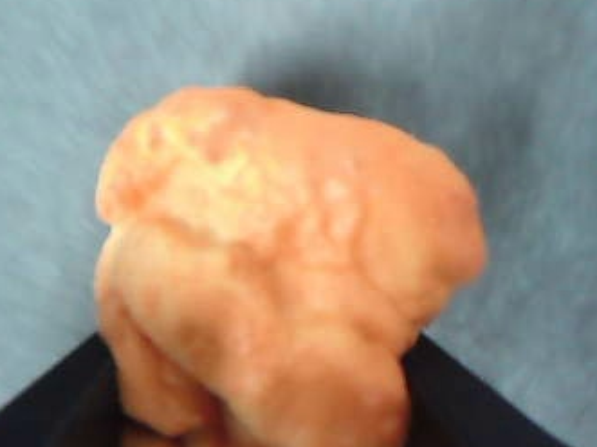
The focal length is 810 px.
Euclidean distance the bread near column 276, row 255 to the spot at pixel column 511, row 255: 69 mm
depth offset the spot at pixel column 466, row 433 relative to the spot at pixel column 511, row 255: -59 mm
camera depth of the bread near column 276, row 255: 93 mm
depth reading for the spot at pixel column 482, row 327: 148 mm
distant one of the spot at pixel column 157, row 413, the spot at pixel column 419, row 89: the spot at pixel column 419, row 89
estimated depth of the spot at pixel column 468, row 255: 99 mm
